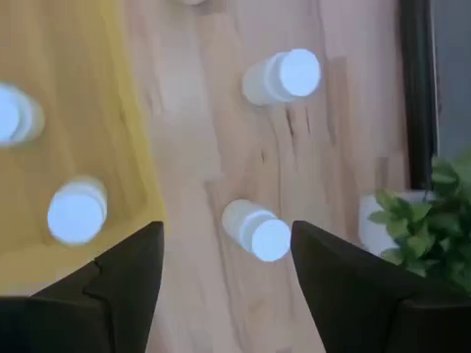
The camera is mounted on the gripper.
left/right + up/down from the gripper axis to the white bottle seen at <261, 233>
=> 3.9 centimetres to the right and 7.4 centimetres down
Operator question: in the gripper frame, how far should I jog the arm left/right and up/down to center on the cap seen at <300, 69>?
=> 6.6 centimetres to the right and 4.9 centimetres up
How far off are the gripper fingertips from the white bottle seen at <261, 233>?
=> 15.2 centimetres
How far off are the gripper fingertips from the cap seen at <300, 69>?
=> 18.0 centimetres
